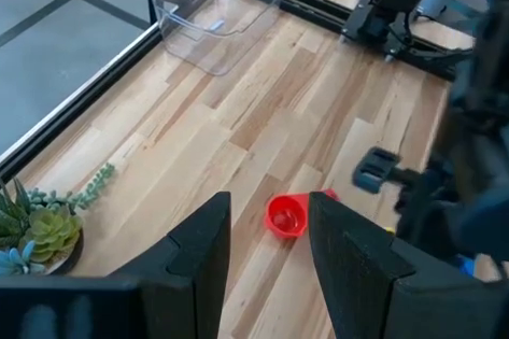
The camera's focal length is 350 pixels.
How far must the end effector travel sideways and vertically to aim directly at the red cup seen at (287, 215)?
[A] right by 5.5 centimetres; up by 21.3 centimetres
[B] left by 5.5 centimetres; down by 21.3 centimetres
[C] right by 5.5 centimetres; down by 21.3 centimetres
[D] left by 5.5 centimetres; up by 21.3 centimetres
C
